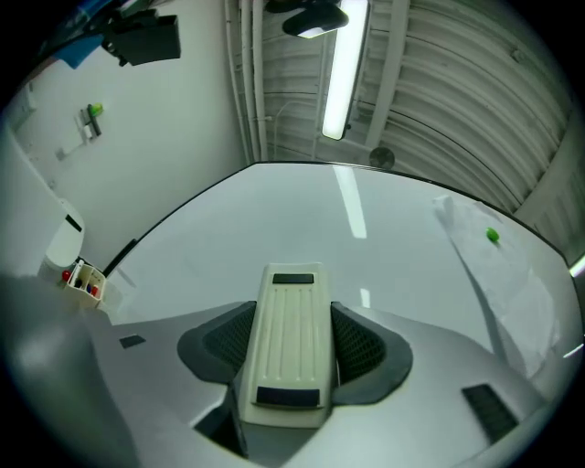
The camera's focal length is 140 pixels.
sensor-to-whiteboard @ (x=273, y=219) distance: 21.9 cm.
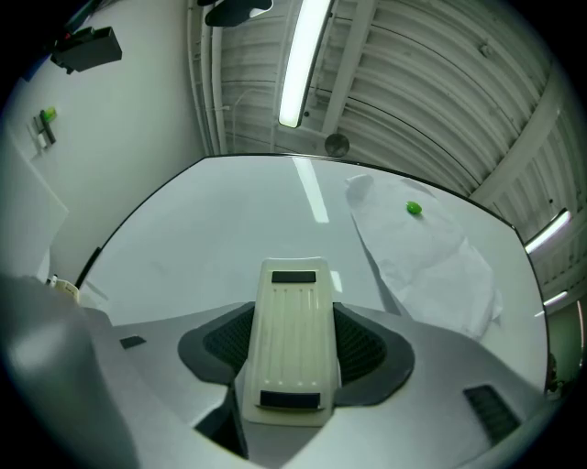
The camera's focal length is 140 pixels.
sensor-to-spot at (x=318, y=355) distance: 7.6 cm.
